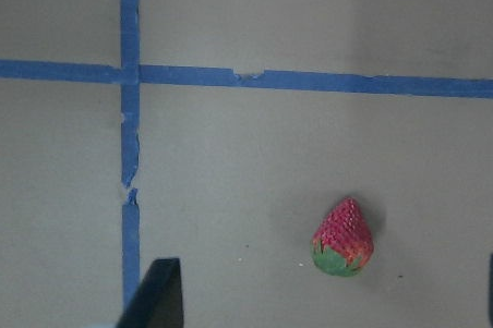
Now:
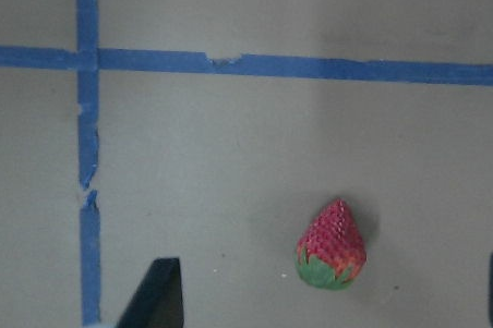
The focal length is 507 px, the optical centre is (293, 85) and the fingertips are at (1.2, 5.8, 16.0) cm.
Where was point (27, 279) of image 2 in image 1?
[75, 266]
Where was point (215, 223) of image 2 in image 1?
[240, 218]
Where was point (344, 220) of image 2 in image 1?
[354, 216]
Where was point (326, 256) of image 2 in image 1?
[338, 247]
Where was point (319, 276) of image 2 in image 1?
[332, 264]
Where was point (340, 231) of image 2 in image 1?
[351, 225]
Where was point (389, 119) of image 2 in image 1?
[394, 127]
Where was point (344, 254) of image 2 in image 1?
[354, 245]
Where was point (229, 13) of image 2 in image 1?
[253, 34]
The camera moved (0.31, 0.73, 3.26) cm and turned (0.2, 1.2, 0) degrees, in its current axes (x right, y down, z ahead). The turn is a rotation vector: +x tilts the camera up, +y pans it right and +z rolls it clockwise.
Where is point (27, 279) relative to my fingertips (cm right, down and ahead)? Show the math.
In image 1: (75, 266)
Lens distortion: small
Without the rotation = (75, 266) rotated by (-0.2, -1.2, 0) degrees = (62, 270)
Parallax in x = 62 - 27 = 35 px
Pixels from centre = 62 - 293 = -231 px
Depth = (focal length * move right - pixels from centre * move ahead) / parallax = (507 * 0.31 - (-231) * 3.26) / 35 = (157.17 - (-753.06)) / 35 = 910.23 / 35 = 26.0 cm
Right of the camera = (x - centre x) * depth / focal length = (27 - 293) * 26.0 / 507 = -13.6 cm
Down from the camera = (y - centre y) * depth / focal length = (279 - 85) * 26.0 / 507 = 9.9 cm
From the fingertips = (right, down, depth) - fingertips = (-13.6, 9.9, 26.0) - (1.2, 5.8, 16.0) = (-14.8, 4.1, 10.0) cm
Between the fingers? no
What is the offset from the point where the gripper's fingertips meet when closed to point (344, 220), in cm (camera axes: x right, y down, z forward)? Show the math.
In image 1: (354, 216)
Lens distortion: small
Without the rotation = (354, 216) rotated by (-0.2, -1.2, 0) degrees = (343, 218)
Parallax in y = 218 - 220 = -2 px, too small to triangulate
Estimated depth ~ 23.4 cm
Right of the camera = (x - centre x) * depth / focal length = (344 - 293) * 23.4 / 507 = 2.4 cm
Down from the camera = (y - centre y) * depth / focal length = (220 - 85) * 23.4 / 507 = 6.2 cm
From the fingertips = (right, down, depth) - fingertips = (2.4, 6.2, 23.4) - (1.2, 5.8, 16.0) = (1.2, 0.4, 7.4) cm
Between the fingers? no
